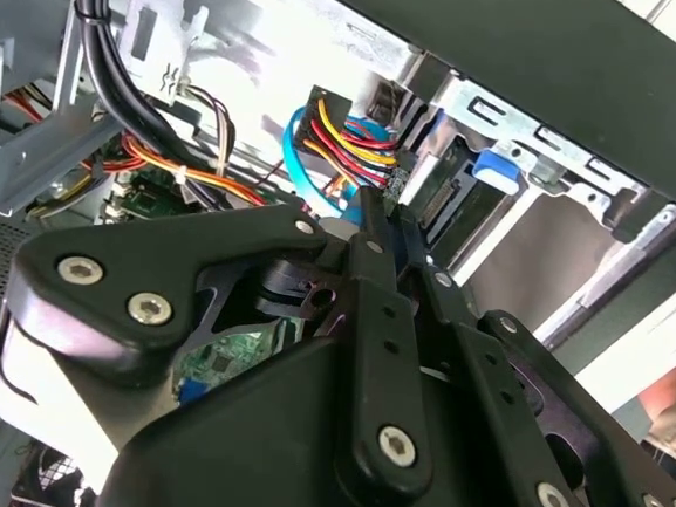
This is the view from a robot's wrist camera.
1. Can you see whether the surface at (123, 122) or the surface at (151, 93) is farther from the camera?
the surface at (151, 93)
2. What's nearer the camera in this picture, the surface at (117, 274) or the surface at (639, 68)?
the surface at (117, 274)
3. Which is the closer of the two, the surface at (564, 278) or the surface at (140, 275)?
the surface at (140, 275)
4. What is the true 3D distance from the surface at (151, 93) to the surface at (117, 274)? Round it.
21 cm
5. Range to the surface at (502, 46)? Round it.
13 cm
